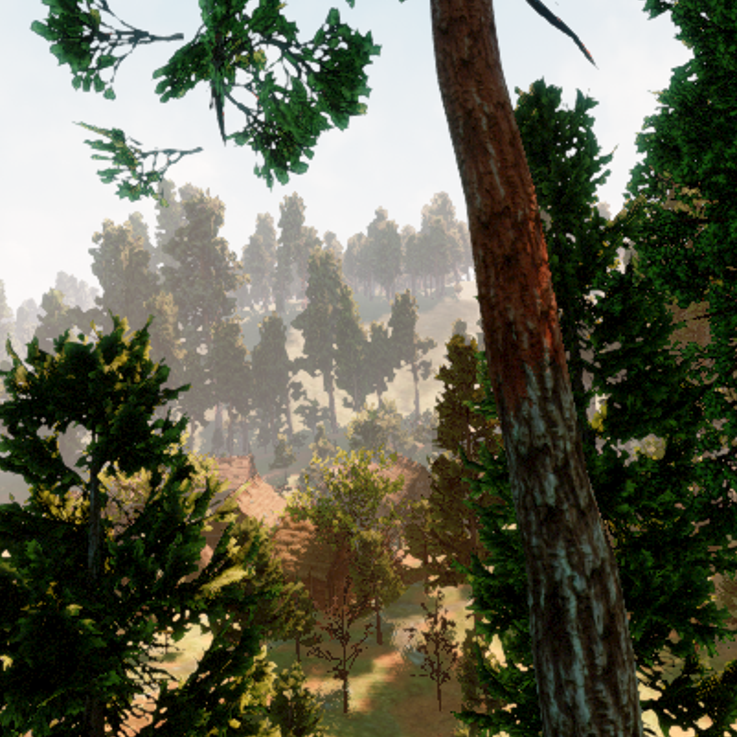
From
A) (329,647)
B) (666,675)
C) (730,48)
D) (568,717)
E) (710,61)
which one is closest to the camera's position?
(568,717)

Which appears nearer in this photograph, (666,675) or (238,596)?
(238,596)

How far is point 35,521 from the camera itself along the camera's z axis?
1503 centimetres

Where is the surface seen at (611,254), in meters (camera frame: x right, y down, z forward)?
(5.83, -2.73, 13.38)

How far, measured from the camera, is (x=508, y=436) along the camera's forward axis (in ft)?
28.1

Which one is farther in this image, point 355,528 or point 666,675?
point 355,528

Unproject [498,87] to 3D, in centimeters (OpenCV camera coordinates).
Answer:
(218, -467, 924)

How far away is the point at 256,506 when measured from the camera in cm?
7327

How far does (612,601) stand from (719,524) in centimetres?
682

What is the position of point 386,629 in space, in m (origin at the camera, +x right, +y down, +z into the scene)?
(1.84, 21.39, 50.64)

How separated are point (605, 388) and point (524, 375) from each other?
730 centimetres

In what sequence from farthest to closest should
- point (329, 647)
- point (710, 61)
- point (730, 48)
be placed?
point (329, 647) > point (710, 61) > point (730, 48)

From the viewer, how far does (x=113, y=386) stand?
44.9ft

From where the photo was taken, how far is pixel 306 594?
46552mm

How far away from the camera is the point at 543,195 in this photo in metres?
15.8

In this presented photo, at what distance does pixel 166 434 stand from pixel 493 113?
9.46m

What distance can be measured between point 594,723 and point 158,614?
10283mm

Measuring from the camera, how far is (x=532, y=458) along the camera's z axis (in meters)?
8.19

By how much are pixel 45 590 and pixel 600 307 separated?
13373 mm

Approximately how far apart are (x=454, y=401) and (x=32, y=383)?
109 ft

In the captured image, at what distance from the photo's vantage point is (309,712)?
87.3 feet

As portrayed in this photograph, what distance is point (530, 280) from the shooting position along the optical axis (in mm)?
8491

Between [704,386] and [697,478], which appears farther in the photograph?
[704,386]
